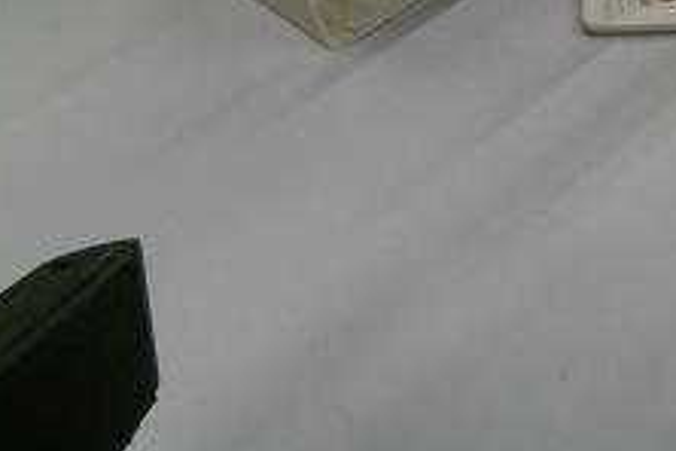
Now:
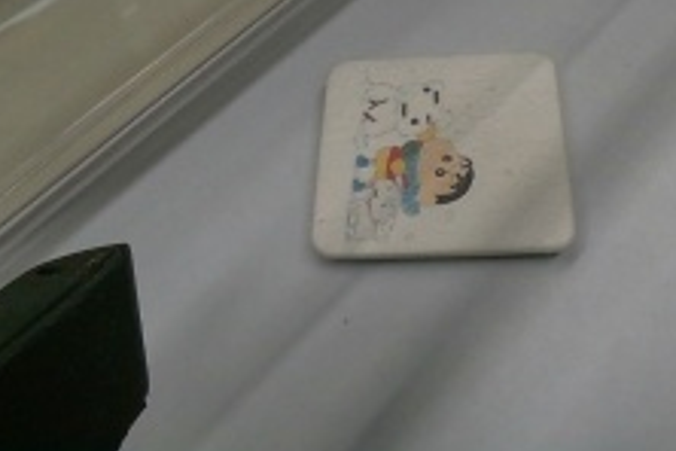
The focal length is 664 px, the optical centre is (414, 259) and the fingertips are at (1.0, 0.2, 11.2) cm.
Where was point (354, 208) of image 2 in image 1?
[609, 4]
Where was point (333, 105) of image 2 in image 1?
out of view
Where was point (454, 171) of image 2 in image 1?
out of view
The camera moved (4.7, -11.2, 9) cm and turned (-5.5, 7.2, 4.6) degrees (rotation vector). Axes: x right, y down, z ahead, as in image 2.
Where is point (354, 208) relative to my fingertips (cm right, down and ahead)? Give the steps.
In image 1: (609, 4)
Lens distortion: small
Without the rotation = (609, 4) rotated by (5.5, -7.2, -4.6) degrees = (504, -76)
Disparity in y = -76 - 208 = -284 px
Pixels from centre = -76 - 259 = -335 px
Depth = (focal length * move down - pixels from centre * move ahead) / disparity = (664 * (-11.2) - (-335) * 9) / (-284) = (-7436.8 - (-3015)) / (-284) = -4421.8 / (-284) = 15.6 cm
Right of the camera = (x - centre x) * depth / focal length = (354 - 414) * 15.6 / 664 = -1.4 cm
Down from the camera = (y - centre y) * depth / focal length = (208 - 259) * 15.6 / 664 = -1.2 cm
From the fingertips = (right, down, depth) - fingertips = (-1.4, -1.2, 15.6) - (1.0, 0.2, 11.2) = (-2.4, -1.4, 4.4) cm
Would closing now pinch that exact spot? no
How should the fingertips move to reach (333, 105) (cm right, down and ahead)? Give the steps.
In image 1: out of view, so can't triangulate
Estimated depth: about 16.8 cm
Right of the camera = (x - centre x) * depth / focal length = (333 - 414) * 16.8 / 664 = -2.0 cm
Down from the camera = (y - centre y) * depth / focal length = (105 - 259) * 16.8 / 664 = -3.9 cm
From the fingertips = (right, down, depth) - fingertips = (-2.0, -3.9, 16.8) - (1.0, 0.2, 11.2) = (-3.0, -4.1, 5.6) cm
Would closing now pinch that exact spot? no
